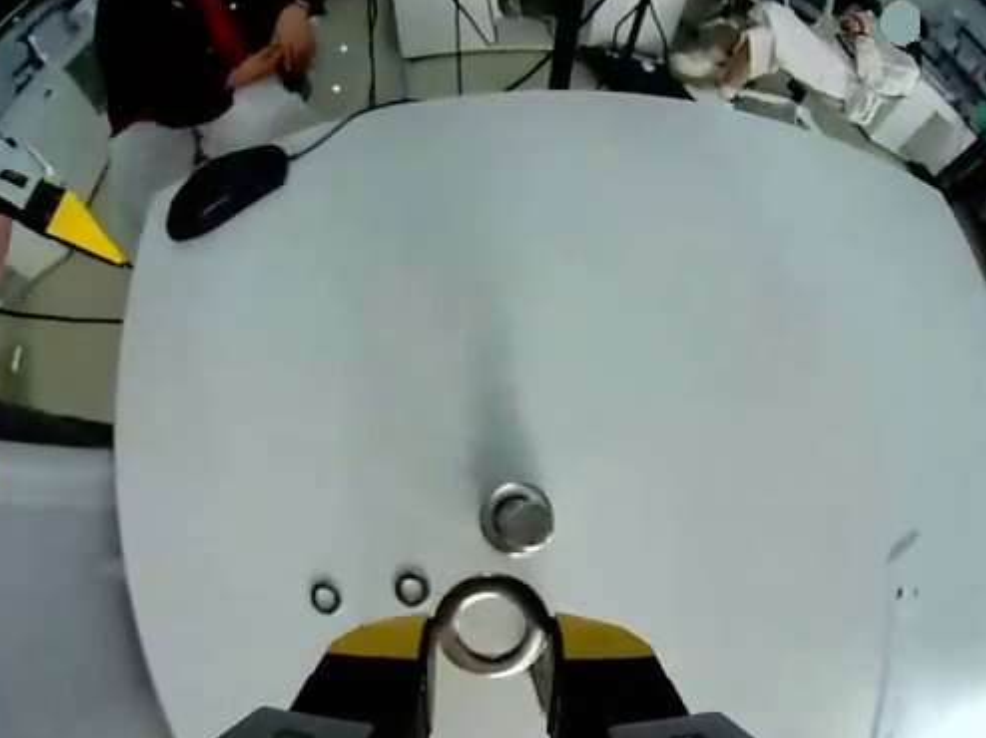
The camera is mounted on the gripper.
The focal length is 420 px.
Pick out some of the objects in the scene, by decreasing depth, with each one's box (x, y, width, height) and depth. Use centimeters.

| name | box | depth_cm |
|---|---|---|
| black computer mouse | [166, 146, 123, 95] | 23.3 |
| silver metal cylinder | [479, 483, 76, 73] | 15.1 |

